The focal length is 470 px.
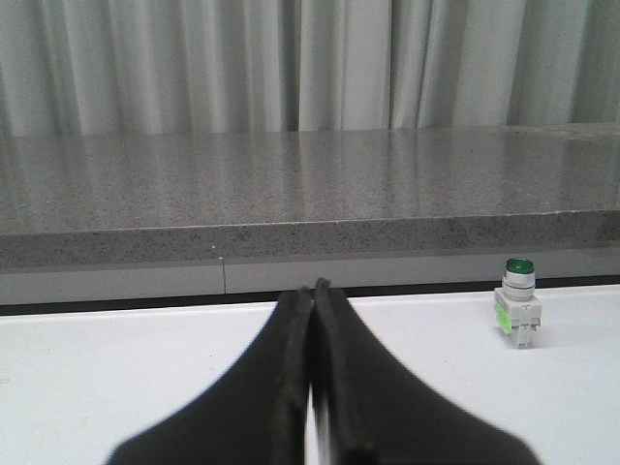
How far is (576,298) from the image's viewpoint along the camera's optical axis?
540mm

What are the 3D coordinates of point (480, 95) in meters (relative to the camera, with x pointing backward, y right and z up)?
(-1.173, 0.415, 0.284)

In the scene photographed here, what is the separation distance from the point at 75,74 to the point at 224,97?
1.061 feet

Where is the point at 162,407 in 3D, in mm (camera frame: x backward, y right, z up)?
(-387, -120, -159)

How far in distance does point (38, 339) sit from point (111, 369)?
0.11m

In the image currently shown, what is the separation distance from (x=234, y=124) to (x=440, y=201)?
26.80 inches

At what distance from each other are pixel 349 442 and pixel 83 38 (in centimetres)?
117.0

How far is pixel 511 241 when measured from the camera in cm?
53.5

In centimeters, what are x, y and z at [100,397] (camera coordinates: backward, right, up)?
(-39.9, -17.6, -15.6)

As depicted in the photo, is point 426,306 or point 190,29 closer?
point 426,306

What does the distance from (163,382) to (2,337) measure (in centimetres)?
20.0

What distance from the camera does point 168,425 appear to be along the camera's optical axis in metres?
0.06

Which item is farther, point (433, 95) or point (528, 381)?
point (433, 95)

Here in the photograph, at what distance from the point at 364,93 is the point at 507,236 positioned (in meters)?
0.66

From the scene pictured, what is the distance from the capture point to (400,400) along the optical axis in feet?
0.23

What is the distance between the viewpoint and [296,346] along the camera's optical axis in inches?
3.55

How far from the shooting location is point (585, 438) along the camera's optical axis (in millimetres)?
347

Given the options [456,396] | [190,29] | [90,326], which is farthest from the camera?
[190,29]

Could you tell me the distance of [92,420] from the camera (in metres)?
0.38

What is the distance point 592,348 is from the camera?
0.45 metres

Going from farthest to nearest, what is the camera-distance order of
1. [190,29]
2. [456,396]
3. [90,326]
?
[190,29] → [90,326] → [456,396]

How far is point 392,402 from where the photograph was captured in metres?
0.07
